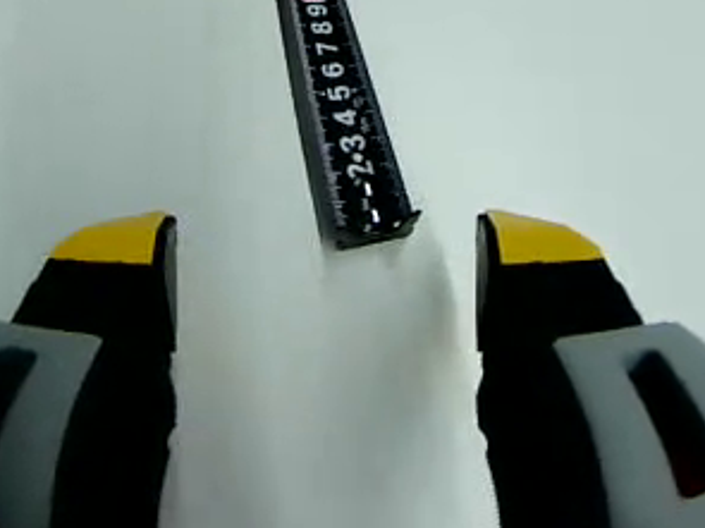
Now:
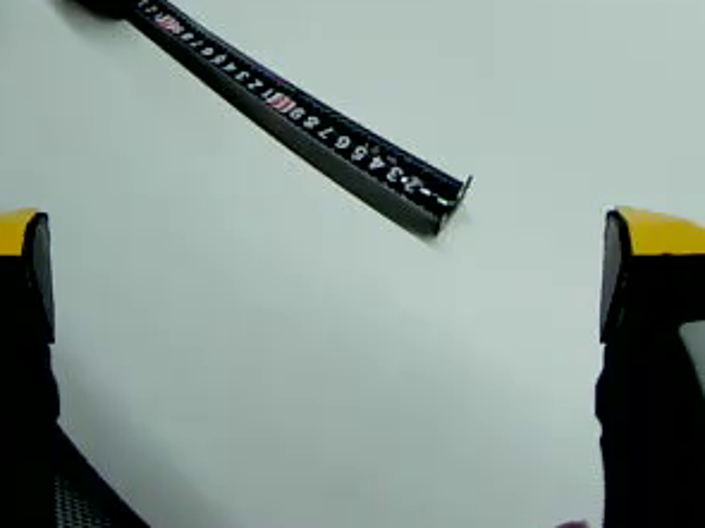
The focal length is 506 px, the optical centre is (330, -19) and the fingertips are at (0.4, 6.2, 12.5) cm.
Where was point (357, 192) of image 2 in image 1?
[302, 134]
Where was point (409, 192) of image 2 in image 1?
[348, 178]
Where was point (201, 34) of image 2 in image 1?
out of view
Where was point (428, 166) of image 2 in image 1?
[394, 161]
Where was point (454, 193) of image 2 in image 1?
[392, 220]
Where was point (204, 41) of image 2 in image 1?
out of view
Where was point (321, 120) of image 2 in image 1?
[334, 32]
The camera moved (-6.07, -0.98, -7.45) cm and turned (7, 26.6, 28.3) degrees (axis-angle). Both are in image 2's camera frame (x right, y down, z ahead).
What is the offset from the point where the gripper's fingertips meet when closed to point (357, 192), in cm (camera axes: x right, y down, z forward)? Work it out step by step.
Match in image 1: (302, 134)
Lens distortion: small
Without the rotation = (302, 134) rotated by (-7, -26.6, -28.3) degrees = (156, 281)
Parallax in x = 156 - 357 = -201 px
Pixels from centre = 156 - 330 = -174 px
Depth = (focal length * move right - pixels from centre * move ahead) / parallax = (506 * (-6.07) - (-174) * (-7.45)) / (-201) = (-3071.42 - 1296.3) / (-201) = -4367.72 / (-201) = 21.7 cm
Right of the camera: about 1.2 cm
Down from the camera: about 9.7 cm
Offset = (right, down, depth) - fingertips = (1.2, 9.7, 21.7) - (0.4, 6.2, 12.5) = (0.8, 3.5, 9.2) cm
Is that point where the fingertips would close? no
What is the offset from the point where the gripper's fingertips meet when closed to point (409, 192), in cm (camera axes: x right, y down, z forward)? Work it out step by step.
Match in image 1: (348, 178)
Lens distortion: large, but it has little effect on this depth
Without the rotation = (348, 178) rotated by (-7, -26.6, -28.3) degrees = (227, 288)
Parallax in x = 227 - 409 = -182 px
Pixels from centre = 227 - 330 = -103 px
Depth = (focal length * move right - pixels from centre * move ahead) / parallax = (506 * (-6.07) - (-103) * (-7.45)) / (-182) = (-3071.42 - 767.35) / (-182) = -3838.77 / (-182) = 21.1 cm
Right of the camera: about 3.5 cm
Down from the camera: about 9.5 cm
Offset = (right, down, depth) - fingertips = (3.5, 9.5, 21.1) - (0.4, 6.2, 12.5) = (3.1, 3.3, 8.6) cm
Is that point where the fingertips would close? no
